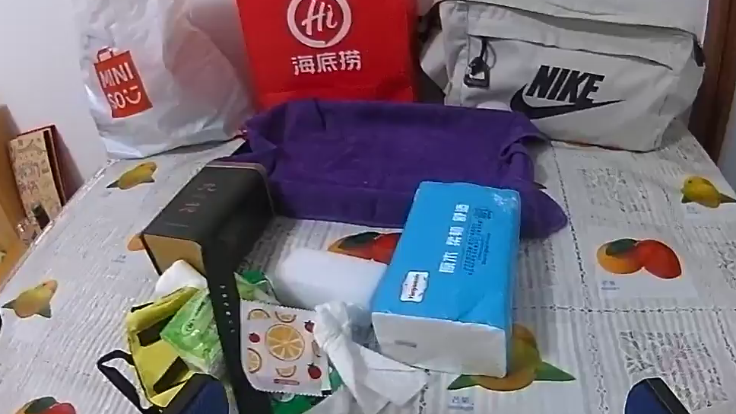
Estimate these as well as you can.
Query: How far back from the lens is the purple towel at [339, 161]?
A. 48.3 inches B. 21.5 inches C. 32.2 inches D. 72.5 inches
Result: B
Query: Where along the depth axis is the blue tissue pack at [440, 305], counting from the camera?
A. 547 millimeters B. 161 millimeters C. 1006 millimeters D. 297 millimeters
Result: D
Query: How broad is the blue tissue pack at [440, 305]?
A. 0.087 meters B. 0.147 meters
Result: A
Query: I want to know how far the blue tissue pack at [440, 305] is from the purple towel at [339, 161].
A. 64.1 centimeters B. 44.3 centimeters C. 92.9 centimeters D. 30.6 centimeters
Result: D
